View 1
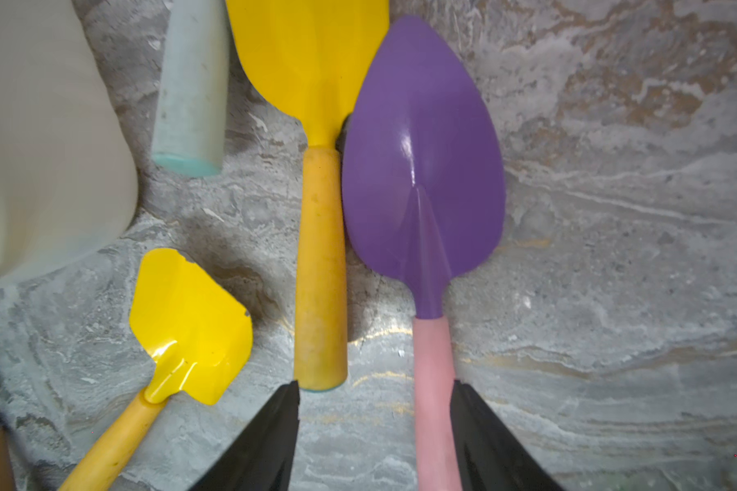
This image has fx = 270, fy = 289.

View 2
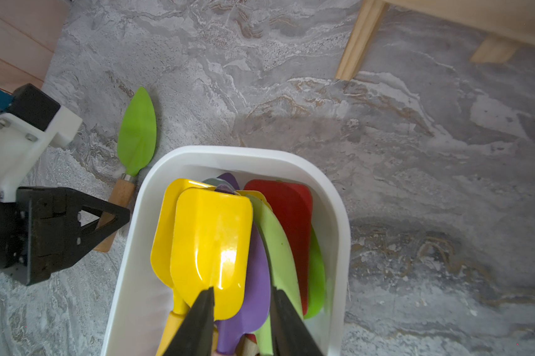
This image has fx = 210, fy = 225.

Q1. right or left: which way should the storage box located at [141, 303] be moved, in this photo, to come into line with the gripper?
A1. Right.

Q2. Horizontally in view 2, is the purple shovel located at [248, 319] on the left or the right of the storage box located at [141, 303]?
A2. Right.

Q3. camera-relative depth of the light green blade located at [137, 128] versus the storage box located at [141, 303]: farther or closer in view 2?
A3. Farther.

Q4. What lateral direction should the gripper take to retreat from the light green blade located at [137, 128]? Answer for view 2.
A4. Right.

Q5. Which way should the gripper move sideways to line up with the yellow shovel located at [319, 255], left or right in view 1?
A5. Left.

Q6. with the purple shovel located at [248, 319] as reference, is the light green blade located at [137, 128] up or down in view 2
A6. Up.

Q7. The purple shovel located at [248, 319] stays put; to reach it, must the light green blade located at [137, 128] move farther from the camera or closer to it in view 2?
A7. Closer.

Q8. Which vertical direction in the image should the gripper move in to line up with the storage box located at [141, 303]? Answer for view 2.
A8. Down.

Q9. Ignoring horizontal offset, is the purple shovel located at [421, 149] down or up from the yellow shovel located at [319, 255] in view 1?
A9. Up.

